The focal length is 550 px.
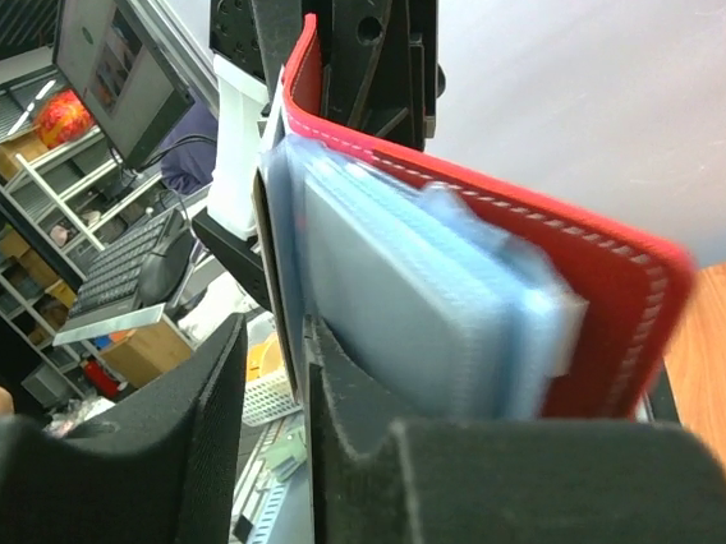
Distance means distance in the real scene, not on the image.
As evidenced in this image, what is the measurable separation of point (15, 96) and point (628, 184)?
4.87 metres

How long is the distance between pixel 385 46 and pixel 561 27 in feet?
1.53

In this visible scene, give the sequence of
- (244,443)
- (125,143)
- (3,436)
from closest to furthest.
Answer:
1. (3,436)
2. (125,143)
3. (244,443)

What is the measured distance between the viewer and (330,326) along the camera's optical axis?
0.426 feet

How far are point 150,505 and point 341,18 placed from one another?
0.537 ft

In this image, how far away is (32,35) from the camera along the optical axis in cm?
413.5

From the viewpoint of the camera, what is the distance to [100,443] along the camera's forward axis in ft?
0.20

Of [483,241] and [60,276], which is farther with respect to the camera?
[60,276]

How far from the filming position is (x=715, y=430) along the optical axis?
0.50 meters

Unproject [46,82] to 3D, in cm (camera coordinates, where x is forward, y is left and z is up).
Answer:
(432.4, 268.3, 161.3)

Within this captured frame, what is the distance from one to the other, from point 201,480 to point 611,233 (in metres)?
0.08

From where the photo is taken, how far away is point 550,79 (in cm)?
61.7

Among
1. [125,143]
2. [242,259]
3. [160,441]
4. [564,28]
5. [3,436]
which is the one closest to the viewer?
[3,436]

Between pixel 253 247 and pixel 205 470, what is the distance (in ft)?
1.28

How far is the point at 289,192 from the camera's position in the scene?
0.406 feet

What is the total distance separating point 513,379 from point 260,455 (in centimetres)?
86.0

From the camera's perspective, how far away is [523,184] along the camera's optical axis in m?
0.69

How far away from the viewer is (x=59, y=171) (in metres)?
4.15

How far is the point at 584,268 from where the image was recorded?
95 mm

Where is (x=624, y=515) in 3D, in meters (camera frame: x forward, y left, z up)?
(0.033, -0.014, -0.014)

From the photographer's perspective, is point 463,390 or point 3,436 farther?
point 463,390

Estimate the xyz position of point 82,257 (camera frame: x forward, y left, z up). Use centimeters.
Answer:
(418.7, 225.8, 11.6)

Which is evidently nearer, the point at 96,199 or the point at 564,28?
the point at 564,28
